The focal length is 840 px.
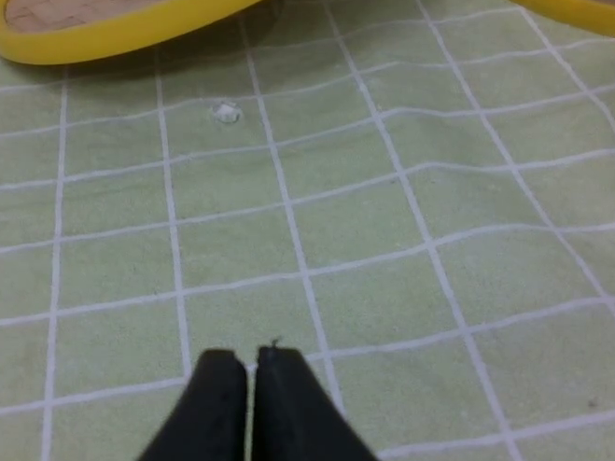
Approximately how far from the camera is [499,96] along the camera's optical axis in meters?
0.394

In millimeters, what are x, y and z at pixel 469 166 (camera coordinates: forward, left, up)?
(356, -67, 27)

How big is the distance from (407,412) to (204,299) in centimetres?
8.6

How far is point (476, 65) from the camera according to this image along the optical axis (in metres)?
0.412

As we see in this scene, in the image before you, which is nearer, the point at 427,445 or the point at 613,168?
the point at 427,445

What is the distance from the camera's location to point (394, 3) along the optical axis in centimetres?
45.5

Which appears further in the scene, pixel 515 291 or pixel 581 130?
pixel 581 130

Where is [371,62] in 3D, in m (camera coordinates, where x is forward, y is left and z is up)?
(0.413, -0.031, 0.082)

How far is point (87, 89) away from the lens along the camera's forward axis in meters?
0.415

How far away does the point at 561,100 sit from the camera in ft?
1.273

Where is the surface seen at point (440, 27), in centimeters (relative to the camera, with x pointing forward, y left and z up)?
(43.7, -6.8, 10.4)

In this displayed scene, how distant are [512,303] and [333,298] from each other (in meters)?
0.062

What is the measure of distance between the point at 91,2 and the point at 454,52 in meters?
0.198

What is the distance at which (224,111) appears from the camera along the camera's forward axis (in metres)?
0.395

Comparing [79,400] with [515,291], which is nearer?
[79,400]

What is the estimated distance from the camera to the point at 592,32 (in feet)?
1.395

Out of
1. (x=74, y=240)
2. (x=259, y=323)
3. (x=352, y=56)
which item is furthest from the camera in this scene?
(x=352, y=56)

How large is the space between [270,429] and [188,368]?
0.663 feet

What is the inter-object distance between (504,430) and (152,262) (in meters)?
0.143

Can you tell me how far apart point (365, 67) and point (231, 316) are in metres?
0.162

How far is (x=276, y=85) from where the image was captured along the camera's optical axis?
0.409m

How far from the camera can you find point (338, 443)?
0.294 ft

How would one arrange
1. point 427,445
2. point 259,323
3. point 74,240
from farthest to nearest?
point 74,240
point 259,323
point 427,445
